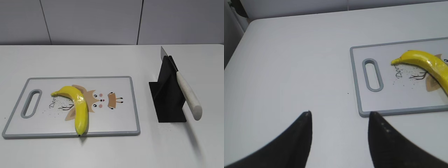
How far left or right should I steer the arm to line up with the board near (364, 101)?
right: 2.3 inches
